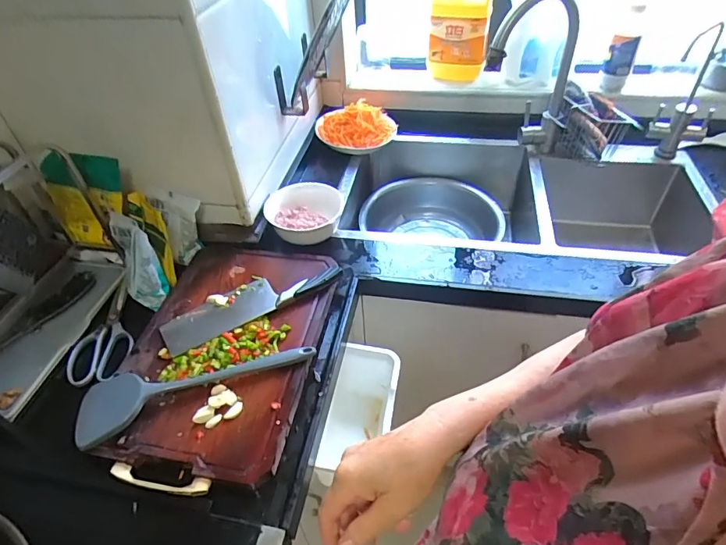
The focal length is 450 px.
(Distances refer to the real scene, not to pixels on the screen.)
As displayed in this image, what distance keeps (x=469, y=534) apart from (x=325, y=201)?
2.359 ft

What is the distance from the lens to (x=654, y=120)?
100.0 centimetres

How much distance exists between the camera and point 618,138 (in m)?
0.99

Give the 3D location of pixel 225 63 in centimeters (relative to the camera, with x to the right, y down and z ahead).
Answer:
(-27.5, -41.7, 90.1)

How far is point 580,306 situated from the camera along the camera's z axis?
74.6cm

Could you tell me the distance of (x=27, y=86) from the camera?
2.280 ft

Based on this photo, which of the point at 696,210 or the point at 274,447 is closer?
the point at 274,447

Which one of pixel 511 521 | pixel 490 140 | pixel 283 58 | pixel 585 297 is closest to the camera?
pixel 511 521

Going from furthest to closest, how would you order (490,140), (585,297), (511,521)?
1. (490,140)
2. (585,297)
3. (511,521)

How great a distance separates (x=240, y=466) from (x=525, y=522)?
0.39 metres

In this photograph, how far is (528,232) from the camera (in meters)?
1.28

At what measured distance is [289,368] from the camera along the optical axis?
63.1 centimetres

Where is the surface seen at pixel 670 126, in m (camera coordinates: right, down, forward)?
(0.684, -0.323, 1.002)

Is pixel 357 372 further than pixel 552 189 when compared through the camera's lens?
No

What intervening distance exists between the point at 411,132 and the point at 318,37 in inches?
12.90

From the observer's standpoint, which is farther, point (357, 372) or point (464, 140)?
point (464, 140)

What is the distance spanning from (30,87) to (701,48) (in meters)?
1.46

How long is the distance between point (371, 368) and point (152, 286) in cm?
38.9

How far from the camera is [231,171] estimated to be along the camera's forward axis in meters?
0.76

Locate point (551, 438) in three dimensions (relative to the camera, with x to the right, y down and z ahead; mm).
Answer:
(111, 98, 266)

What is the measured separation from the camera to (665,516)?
0.651 ft

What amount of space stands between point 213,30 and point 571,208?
34.35 inches

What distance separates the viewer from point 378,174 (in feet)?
3.93
